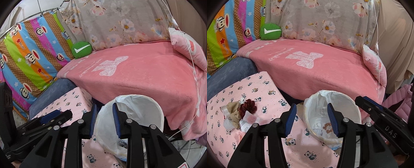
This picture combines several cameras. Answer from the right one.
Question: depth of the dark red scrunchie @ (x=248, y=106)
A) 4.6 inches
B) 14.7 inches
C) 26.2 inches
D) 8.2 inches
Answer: D) 8.2 inches

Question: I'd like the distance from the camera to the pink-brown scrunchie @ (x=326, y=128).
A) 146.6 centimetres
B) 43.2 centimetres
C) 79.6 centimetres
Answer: B) 43.2 centimetres

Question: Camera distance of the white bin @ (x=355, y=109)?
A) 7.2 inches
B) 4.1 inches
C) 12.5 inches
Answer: C) 12.5 inches

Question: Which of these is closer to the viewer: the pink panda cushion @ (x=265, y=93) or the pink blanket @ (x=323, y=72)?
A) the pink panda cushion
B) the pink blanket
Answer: A) the pink panda cushion

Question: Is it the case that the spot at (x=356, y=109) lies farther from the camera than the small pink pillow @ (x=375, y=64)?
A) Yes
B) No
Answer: B) No

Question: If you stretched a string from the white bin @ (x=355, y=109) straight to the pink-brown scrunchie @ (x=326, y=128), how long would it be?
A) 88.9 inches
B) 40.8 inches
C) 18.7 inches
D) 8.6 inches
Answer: D) 8.6 inches

